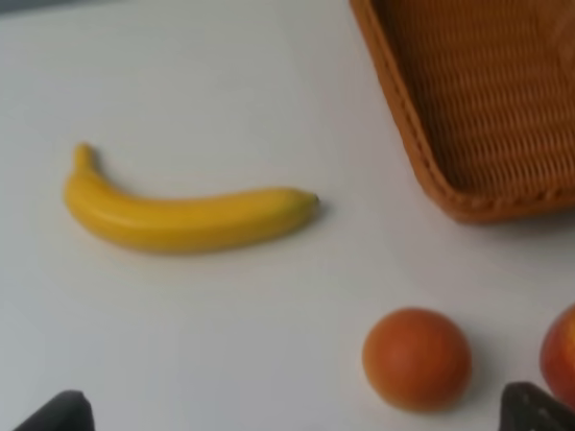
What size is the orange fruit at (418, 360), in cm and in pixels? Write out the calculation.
True size ≈ 6.5 cm
Edge pixels: (362, 360), (472, 360)
Size in the image = 472 - 362 = 110 px
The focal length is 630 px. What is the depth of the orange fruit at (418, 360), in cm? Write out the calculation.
Distance = focal length · true size / size in the image = 630 · 6.5 / 110 = 37.2 cm
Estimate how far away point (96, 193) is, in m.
0.450
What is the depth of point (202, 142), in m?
0.502
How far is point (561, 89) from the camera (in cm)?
50.7
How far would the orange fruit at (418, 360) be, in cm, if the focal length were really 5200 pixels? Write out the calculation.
Distance = focal length · true size / size in the image = 5200 · 6.5 / 110 = 307.3 cm
